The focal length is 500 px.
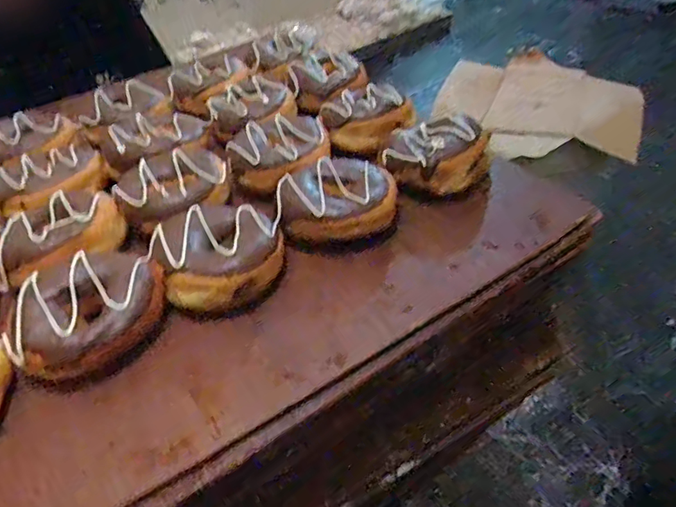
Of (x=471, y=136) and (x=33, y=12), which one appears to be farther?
(x=33, y=12)

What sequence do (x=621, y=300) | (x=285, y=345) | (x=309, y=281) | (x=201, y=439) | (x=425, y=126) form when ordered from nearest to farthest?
(x=201, y=439)
(x=285, y=345)
(x=309, y=281)
(x=425, y=126)
(x=621, y=300)

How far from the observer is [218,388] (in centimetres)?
31.9

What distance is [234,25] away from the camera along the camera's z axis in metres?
2.01

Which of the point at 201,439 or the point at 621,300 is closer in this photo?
the point at 201,439

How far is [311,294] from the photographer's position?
0.37 metres

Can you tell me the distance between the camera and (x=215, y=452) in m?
0.29

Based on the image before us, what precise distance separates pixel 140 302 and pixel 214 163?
16.5 cm

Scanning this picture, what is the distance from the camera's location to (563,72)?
3.028ft

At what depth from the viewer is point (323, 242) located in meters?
0.39

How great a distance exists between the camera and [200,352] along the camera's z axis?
1.117ft

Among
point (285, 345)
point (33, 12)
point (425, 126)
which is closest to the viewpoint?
point (285, 345)

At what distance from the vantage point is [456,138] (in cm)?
42.8

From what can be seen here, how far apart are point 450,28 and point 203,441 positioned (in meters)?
1.89

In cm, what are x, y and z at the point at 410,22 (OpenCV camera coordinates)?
(28.7, -91.5, 197.8)

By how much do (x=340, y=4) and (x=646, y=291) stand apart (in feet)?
5.98

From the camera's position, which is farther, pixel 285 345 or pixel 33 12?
pixel 33 12

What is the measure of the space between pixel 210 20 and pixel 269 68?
162.0 cm

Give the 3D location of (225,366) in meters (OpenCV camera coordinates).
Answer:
(-0.075, 0.074, 0.330)

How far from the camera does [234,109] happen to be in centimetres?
52.9

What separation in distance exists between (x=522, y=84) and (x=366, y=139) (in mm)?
618

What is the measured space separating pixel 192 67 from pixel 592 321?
0.72 meters

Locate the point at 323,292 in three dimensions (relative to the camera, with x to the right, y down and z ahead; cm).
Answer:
(-1.1, 2.9, 37.0)
